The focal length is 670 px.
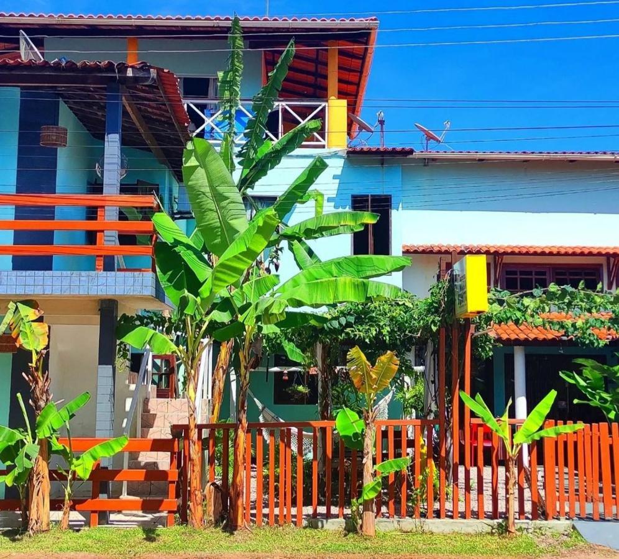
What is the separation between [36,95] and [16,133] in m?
0.72

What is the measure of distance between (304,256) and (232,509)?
3.59m

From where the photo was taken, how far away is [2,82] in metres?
10.4

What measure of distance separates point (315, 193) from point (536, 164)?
307 inches

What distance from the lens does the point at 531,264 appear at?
15.6m

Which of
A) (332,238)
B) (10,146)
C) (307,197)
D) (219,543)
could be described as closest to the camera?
(219,543)

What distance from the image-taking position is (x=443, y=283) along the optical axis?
31.0ft

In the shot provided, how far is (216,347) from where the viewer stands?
594 inches

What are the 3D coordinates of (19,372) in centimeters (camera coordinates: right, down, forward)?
(-448, 145, 1043)

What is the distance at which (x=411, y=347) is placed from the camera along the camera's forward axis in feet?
35.0

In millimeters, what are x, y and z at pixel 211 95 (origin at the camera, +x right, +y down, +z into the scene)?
(-2338, -4401, 16109)

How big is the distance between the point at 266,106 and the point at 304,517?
5.98 m

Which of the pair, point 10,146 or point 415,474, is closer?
point 415,474

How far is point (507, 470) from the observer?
830 cm

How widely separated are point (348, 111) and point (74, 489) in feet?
44.3

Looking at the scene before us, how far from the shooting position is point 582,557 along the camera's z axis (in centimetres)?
763

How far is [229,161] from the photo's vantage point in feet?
30.6

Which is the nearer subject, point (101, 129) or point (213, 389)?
point (213, 389)

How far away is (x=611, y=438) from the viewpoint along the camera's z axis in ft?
28.7

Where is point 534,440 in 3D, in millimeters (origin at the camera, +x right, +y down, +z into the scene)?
(2805, 2008, 8398)

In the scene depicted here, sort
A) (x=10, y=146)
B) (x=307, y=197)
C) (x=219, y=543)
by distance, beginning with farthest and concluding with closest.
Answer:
(x=10, y=146), (x=307, y=197), (x=219, y=543)

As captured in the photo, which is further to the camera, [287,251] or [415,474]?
[287,251]

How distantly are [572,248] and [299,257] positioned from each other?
8.07 metres
